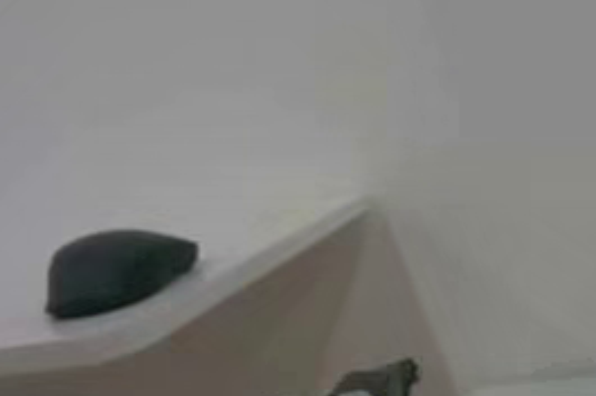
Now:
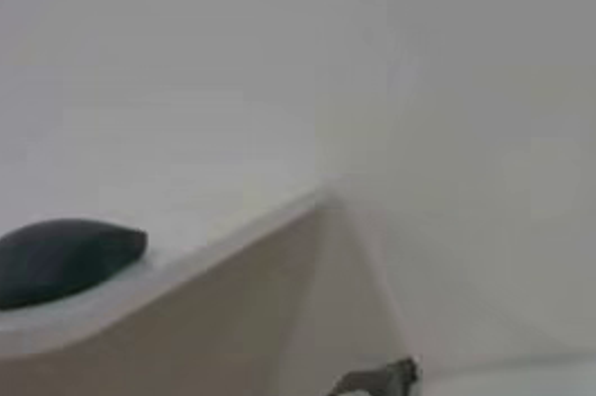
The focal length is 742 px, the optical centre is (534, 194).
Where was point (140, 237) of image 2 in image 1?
[191, 247]
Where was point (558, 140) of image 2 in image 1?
out of view
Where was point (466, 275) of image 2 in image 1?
[505, 285]
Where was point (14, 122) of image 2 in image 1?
[63, 132]
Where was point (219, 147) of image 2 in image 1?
[261, 156]
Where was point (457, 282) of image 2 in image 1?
[496, 291]
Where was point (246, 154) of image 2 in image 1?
[288, 163]
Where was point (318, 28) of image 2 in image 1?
[360, 39]
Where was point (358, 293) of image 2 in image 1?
[398, 302]
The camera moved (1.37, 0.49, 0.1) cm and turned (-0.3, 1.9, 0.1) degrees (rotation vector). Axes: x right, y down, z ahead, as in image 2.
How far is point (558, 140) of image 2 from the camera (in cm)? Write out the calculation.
Same point in image 1: out of view, so can't triangulate
Depth: about 65.2 cm
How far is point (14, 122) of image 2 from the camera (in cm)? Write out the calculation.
Same point in image 1: (63, 132)
Lens distortion: too large to triangulate
Depth: about 71.6 cm
